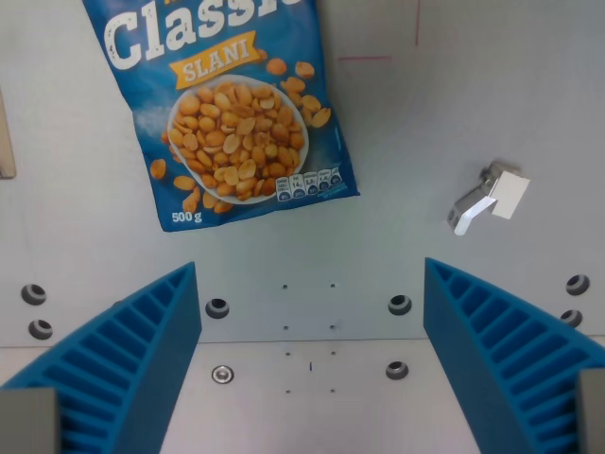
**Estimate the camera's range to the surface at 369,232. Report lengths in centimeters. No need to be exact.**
49 centimeters

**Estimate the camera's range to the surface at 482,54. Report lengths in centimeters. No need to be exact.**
43 centimeters

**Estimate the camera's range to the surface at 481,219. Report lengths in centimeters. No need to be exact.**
49 centimeters

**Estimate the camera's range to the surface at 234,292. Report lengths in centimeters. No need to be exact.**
51 centimeters

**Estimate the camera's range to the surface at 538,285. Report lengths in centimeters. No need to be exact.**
52 centimeters

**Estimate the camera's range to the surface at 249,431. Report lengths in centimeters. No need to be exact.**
58 centimeters

